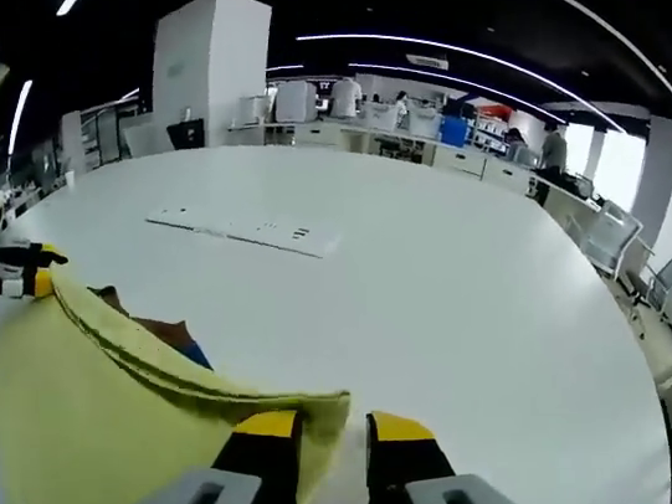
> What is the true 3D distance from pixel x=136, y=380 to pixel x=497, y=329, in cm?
26.2 cm.
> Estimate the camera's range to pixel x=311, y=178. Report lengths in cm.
48.9 cm.
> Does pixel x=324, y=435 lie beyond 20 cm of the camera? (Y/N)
N.
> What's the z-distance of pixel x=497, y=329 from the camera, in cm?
17.7 cm.
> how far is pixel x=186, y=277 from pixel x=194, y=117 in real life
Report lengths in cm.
275.8 cm.
